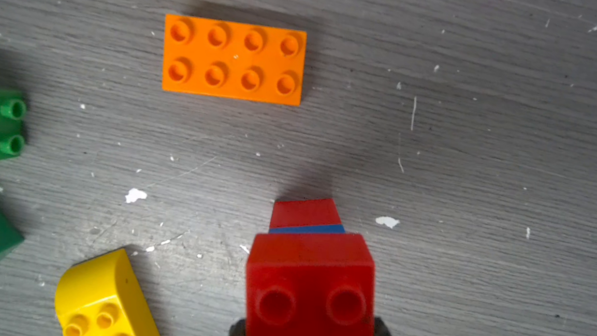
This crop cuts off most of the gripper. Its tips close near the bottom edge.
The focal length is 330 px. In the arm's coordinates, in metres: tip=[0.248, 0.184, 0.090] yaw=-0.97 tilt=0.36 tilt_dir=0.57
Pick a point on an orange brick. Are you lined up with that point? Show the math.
Orange brick: pixel (225, 58)
Going straight down, the gripper lands at: (315, 334)
Error right in the picture ≈ -0.040 m
Error up in the picture ≈ 0.082 m
Picture right, in the arm's axes = (cos(yaw), sin(yaw)) = (cos(-0.97), sin(-0.97)) = (0.565, -0.825)
Picture up, in the arm's axes = (-sin(yaw), cos(yaw)) = (0.825, 0.565)
Move = error right × picture right + error up × picture up = -0.040 × (0.565, -0.825) + 0.082 × (0.825, 0.565) = (0.045, 0.079) m
New position = tip + move = (0.248, 0.184) + (0.045, 0.079) = (0.293, 0.263) m
Distance to move = √(0.045² + 0.079²) = 0.091 m
Lined up (within 0.02 m)? 0.091 ≥ 0.02, so no
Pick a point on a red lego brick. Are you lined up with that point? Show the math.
Red lego brick: pixel (308, 274)
Going straight down, the gripper lands at: (315, 334)
Error right in the picture ≈ -0.001 m
Error up in the picture ≈ 0.026 m
Picture right, in the arm's axes = (cos(yaw), sin(yaw)) = (cos(-0.97), sin(-0.97)) = (0.565, -0.825)
Picture up, in the arm's axes = (-sin(yaw), cos(yaw)) = (0.825, 0.565)
Move = error right × picture right + error up × picture up = -0.001 × (0.565, -0.825) + 0.026 × (0.825, 0.565) = (0.021, 0.016) m
New position = tip + move = (0.248, 0.184) + (0.021, 0.016) = (0.269, 0.200) m
Distance to move = √(0.021² + 0.016²) = 0.026 m
Lined up (within 0.02 m)? 0.026 ≥ 0.02, so no
